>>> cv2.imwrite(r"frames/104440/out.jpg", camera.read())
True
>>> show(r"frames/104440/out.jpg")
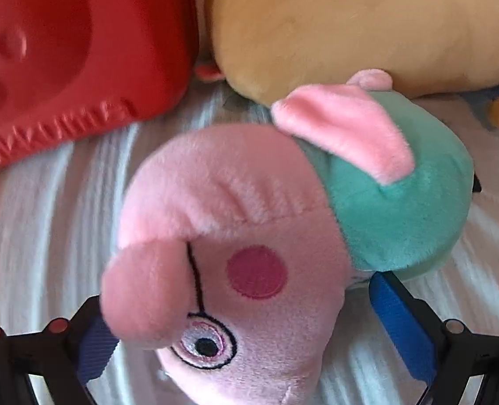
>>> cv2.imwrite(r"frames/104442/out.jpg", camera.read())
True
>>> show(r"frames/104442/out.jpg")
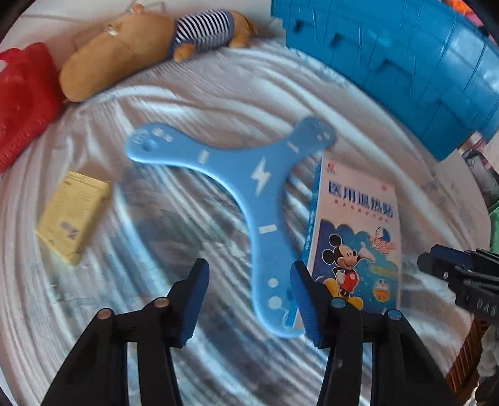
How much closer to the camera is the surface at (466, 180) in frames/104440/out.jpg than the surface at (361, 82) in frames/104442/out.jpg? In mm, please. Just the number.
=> 240
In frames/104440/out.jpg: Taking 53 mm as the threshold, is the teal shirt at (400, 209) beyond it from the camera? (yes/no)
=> yes
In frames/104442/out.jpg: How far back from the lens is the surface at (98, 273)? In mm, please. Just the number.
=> 143
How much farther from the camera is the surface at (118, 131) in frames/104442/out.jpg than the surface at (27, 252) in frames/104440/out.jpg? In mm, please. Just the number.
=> 86
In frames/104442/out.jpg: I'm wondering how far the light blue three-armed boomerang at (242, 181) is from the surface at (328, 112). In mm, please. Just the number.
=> 189
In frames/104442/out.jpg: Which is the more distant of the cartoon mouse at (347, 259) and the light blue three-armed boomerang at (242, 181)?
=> light blue three-armed boomerang
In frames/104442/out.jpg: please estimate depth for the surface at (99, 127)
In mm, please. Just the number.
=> 243
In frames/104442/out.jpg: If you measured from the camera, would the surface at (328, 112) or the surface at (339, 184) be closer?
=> surface at (339, 184)
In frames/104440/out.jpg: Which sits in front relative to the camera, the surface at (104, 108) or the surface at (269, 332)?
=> surface at (269, 332)
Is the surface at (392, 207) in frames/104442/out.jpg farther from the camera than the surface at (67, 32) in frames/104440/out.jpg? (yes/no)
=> yes
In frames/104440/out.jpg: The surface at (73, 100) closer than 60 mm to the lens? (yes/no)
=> no
